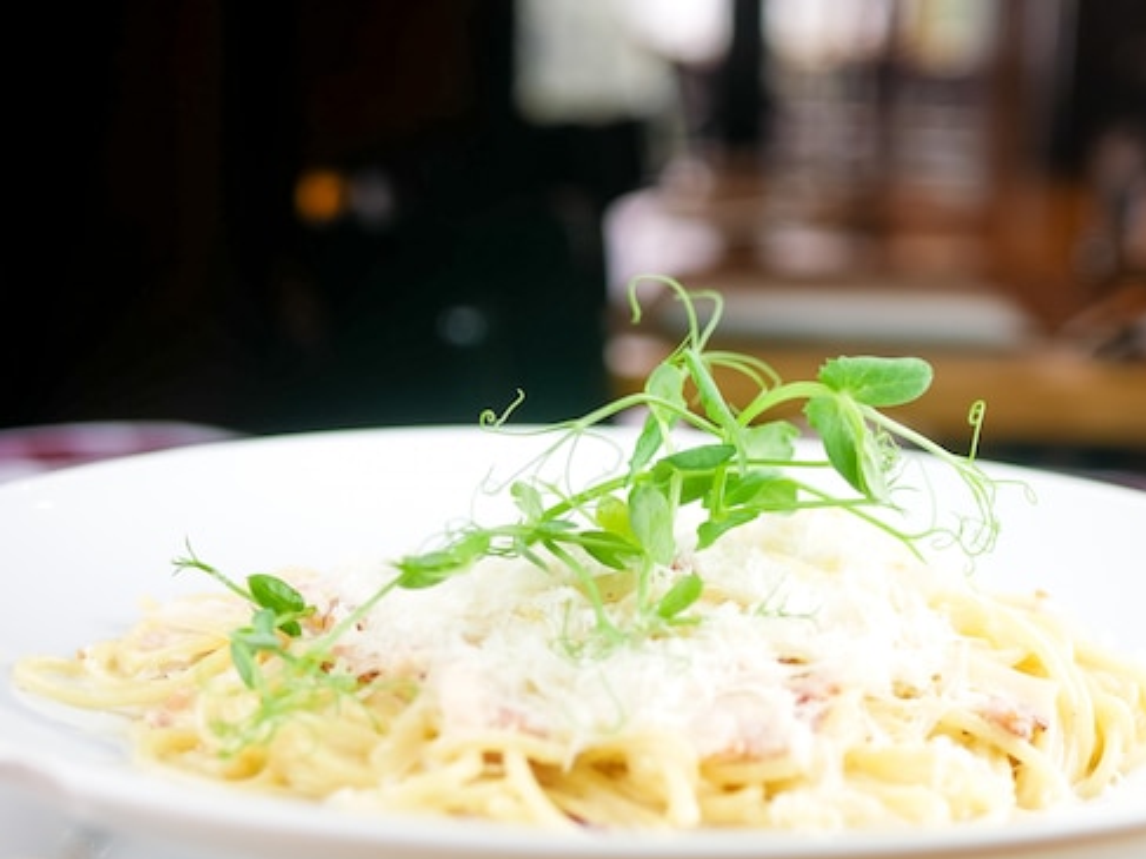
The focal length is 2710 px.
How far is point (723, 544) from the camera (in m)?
0.452
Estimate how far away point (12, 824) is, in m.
0.446
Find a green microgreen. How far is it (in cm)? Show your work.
Pixel: (660, 495)
Edges: (236, 636), (977, 403)
Size in pixels = sqrt((977 - 236)**2 + (636 - 403)**2) = 777 px
True size ~ 13.1 cm
Depth = focal length * true size / size in pixels = 2710 * 13.1 / 777 = 45.7 cm
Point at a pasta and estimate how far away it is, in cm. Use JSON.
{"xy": [645, 709], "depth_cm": 40.0}
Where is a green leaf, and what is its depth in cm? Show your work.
Pixel: (878, 377)
Edges: (820, 375), (930, 382)
Size in pixels = sqrt((930 - 820)**2 + (382 - 375)**2) = 110 px
True size ~ 1.9 cm
Depth = focal length * true size / size in pixels = 2710 * 1.9 / 110 = 46.8 cm
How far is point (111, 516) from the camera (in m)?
0.498
